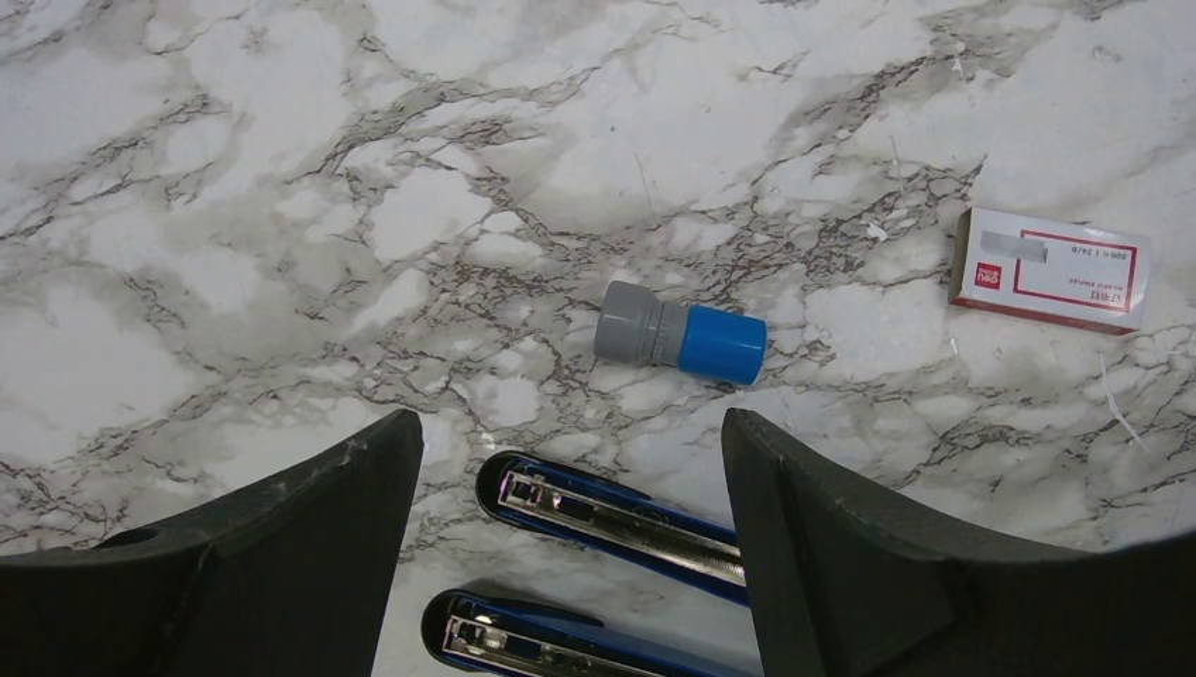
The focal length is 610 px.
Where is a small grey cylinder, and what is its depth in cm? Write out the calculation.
Position in the image: (641, 320)
Edge pixels: (600, 317), (683, 335)
Size in pixels = √((683 - 600)² + (335 - 317)²) = 85 px
Actual size ≈ 3.3 cm
Distance from the camera = focal length × actual size / size in pixels = 610 × 3.3 / 85 = 23.7 cm
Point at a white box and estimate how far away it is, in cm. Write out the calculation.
Position in the image: (1040, 268)
Edge pixels: (1042, 319), (1059, 222)
Size in pixels = √((1059 - 1042)² + (319 - 222)²) = 98 px
Actual size ≈ 4.1 cm
Distance from the camera = focal length × actual size / size in pixels = 610 × 4.1 / 98 = 25.5 cm
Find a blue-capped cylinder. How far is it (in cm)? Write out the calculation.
Position in the image: (700, 339)
Edge pixels: (599, 317), (763, 353)
Size in pixels = √((763 - 599)² + (353 - 317)²) = 168 px
Actual size ≈ 6.4 cm
Distance from the camera = focal length × actual size / size in pixels = 610 × 6.4 / 168 = 23.2 cm
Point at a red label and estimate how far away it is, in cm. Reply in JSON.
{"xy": [986, 271], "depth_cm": 24.3}
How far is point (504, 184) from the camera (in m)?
0.281
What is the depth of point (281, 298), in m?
0.282
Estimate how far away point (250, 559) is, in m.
0.075
